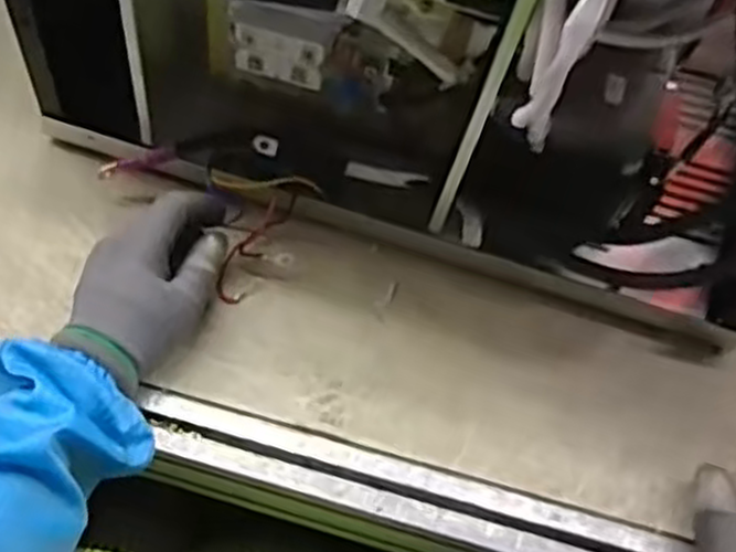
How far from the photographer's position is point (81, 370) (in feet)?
1.550

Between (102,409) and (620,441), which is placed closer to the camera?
(102,409)

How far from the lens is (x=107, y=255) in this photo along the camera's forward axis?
527 millimetres

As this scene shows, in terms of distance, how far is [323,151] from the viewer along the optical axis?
23.82 inches

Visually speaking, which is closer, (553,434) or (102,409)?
(102,409)

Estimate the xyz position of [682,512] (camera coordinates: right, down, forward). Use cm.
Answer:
(18.8, 14.6, 55.2)

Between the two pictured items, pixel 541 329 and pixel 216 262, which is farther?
pixel 541 329

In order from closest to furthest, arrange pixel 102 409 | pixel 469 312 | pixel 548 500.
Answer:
pixel 102 409 < pixel 548 500 < pixel 469 312

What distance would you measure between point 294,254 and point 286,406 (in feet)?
0.363

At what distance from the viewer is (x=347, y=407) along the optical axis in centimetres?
56.3

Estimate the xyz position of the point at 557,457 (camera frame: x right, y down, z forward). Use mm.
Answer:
(117, 117, 563)

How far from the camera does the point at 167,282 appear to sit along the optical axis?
51.8 centimetres

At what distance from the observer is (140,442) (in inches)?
19.25

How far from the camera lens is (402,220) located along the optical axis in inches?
23.80

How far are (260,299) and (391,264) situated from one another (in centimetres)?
9.5

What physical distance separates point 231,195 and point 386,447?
204 mm

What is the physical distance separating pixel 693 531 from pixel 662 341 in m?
0.132

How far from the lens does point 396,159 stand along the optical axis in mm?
599

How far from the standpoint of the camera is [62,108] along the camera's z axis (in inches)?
23.71

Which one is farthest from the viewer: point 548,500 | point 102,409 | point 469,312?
point 469,312

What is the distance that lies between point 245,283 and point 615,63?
259 mm

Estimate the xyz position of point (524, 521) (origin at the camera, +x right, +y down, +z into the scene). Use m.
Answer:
(0.095, 0.154, 0.543)

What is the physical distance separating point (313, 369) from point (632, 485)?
211 mm
